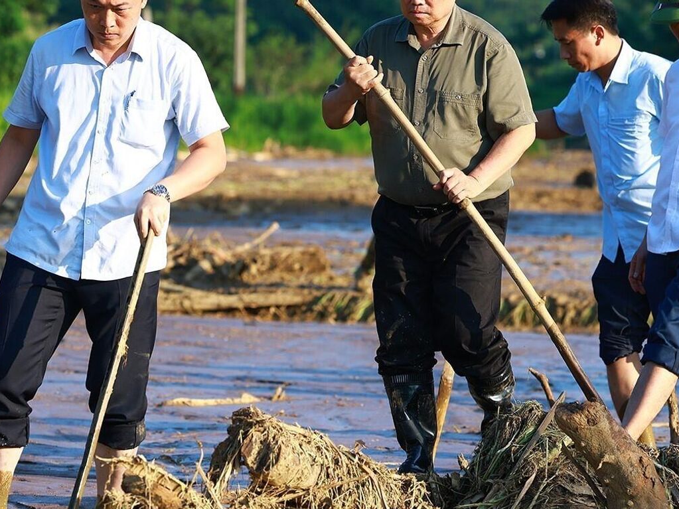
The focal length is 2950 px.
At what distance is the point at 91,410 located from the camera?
24.9 feet

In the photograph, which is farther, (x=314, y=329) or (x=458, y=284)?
(x=314, y=329)

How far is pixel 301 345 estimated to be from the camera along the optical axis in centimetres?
1611

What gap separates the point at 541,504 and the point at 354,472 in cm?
60

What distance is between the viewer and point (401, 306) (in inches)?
356

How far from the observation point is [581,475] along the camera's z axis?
7986 millimetres

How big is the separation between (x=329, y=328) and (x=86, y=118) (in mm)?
10035

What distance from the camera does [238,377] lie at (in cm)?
1395

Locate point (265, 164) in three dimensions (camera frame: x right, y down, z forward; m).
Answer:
(-1.32, -1.59, 52.21)

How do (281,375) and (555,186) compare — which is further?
(555,186)

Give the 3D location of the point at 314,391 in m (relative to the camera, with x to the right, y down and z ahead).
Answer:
(-0.11, 0.61, 13.24)

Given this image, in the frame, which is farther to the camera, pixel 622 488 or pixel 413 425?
pixel 413 425

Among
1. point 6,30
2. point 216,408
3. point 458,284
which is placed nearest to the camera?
point 458,284

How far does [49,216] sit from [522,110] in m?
1.72

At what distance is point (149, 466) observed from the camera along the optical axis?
684 cm

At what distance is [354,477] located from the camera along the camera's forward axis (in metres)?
7.56

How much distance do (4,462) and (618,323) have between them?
2.61 meters

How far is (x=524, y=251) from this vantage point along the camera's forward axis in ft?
81.6

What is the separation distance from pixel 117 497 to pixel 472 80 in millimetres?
2374

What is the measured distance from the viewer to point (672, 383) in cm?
870

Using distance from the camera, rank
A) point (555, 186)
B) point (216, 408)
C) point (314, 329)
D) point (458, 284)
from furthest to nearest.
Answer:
point (555, 186) → point (314, 329) → point (216, 408) → point (458, 284)

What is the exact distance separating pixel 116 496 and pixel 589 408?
4.08ft

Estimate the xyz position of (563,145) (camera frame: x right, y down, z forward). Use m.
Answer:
(5.74, -2.79, 75.77)
